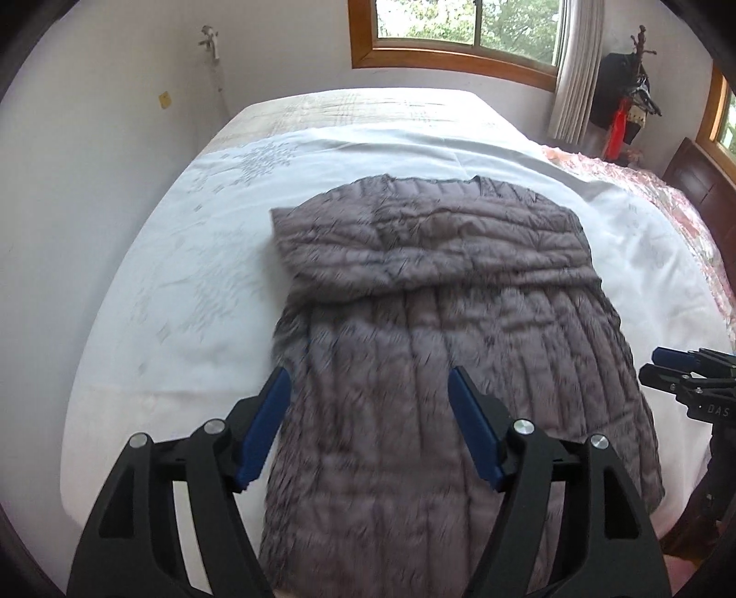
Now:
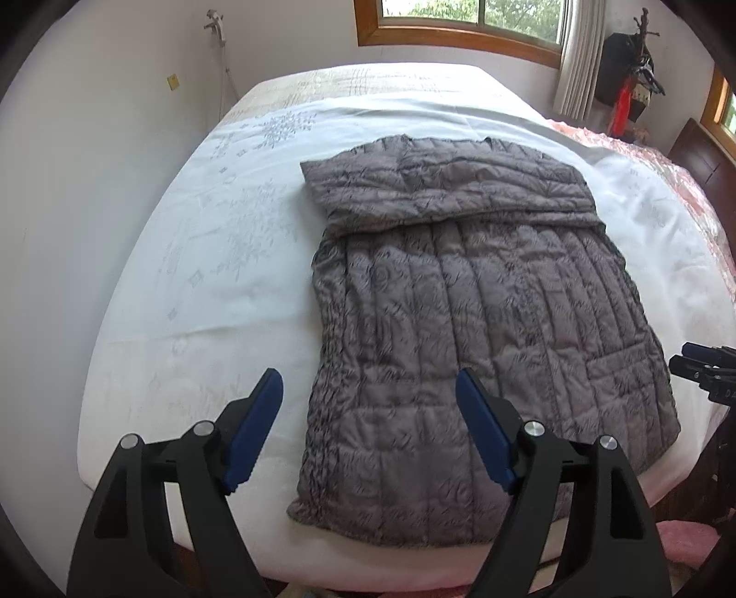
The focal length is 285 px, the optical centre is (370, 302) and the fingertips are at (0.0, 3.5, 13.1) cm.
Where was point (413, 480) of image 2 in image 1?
[369, 564]
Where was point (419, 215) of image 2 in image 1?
[390, 284]
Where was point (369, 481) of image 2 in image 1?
[325, 562]
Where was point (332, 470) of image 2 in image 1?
[290, 550]
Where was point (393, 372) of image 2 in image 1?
[351, 463]
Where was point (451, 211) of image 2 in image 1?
[427, 278]
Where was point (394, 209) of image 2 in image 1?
[362, 276]
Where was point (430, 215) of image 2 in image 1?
[403, 284]
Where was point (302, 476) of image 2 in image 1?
[261, 553]
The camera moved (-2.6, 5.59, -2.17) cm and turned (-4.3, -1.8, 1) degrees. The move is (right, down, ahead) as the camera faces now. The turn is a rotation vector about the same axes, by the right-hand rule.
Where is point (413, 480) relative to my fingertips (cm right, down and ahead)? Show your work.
Match in image 1: (369, 564)
Lens distortion: too large to triangulate
Depth ≈ 18.4 cm
Right of the camera ≈ 3.3 cm
Down from the camera ≈ 13.6 cm
From the fingertips = (right, down, depth) − fingertips = (3.3, 13.6, 18.4) − (0.0, 3.5, 13.1) = (3.3, 10.1, 5.3) cm
Between the fingers? no
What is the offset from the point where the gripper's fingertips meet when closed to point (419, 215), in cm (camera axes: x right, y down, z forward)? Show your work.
Match in image 1: (390, 284)
Lens distortion: small
Corrected for the turn = (390, 284) rotated by (4.3, 1.8, -1) degrees = (399, 262)
Shift in y = 262 − 215 = 47 px
Pixels from centre = 262 − 302 = -40 px
Depth = (focal length × move down − pixels from centre × move ahead) ÷ shift = (285 × 5.59 − (-40) × (-2.17)) ÷ 47 = (1593.15 − 86.8) ÷ 47 = 1506.35 ÷ 47 = 32.0 cm
Right of the camera ≈ 5.7 cm
Down from the camera ≈ -10.1 cm
From the fingertips = (right, down, depth) − fingertips = (5.7, -10.1, 32.0) − (0.0, 3.5, 13.1) = (5.7, -13.6, 18.9) cm
Between the fingers? no
